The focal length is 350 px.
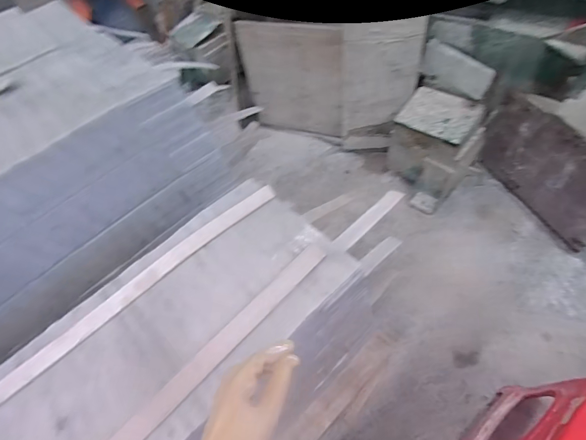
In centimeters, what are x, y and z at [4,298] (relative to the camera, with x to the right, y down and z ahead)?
(-53.2, 14.5, 64.5)

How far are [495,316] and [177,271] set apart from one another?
1.153 m

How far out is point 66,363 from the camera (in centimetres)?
55.4

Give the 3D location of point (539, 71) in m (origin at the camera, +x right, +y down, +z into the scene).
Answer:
(0.860, -0.519, 1.222)

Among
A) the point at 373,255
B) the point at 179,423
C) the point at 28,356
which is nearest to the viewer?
the point at 179,423

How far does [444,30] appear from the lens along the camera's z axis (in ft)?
4.412

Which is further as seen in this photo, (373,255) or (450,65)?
(450,65)

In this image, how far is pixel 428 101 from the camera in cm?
137.3

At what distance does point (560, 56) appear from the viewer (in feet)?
3.740

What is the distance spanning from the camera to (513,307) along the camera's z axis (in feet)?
4.109

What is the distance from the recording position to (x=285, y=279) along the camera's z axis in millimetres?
581

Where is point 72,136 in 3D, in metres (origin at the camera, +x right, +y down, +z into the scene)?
(-0.356, -0.134, 0.566)

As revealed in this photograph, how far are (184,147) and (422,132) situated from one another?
38.38 inches

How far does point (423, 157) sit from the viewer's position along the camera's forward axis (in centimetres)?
143.4

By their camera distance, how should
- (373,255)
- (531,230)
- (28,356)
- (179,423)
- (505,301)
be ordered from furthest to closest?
(531,230), (505,301), (373,255), (28,356), (179,423)

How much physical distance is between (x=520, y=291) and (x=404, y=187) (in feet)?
2.033

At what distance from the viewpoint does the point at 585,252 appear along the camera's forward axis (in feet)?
4.560

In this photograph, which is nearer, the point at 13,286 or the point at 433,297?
the point at 13,286

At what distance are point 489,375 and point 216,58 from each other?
6.946ft

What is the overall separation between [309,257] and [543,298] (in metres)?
1.118

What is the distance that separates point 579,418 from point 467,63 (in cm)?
112.5

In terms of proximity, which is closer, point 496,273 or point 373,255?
point 373,255

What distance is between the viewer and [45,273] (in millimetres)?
673
